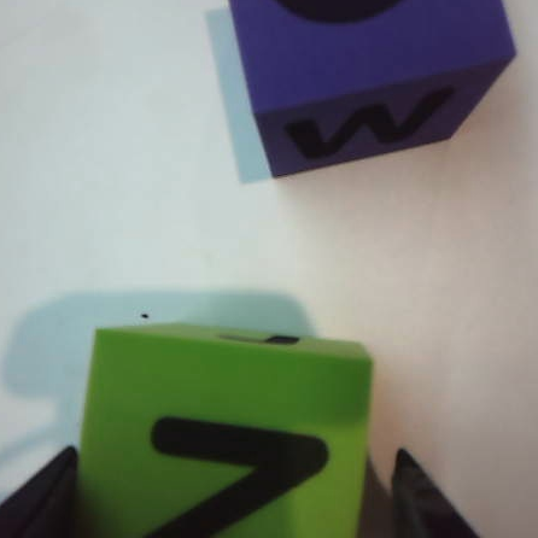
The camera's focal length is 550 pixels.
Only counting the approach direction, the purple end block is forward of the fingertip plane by 4.3 cm.
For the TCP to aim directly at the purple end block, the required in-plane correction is 2.4 cm to the right and 6.1 cm up.
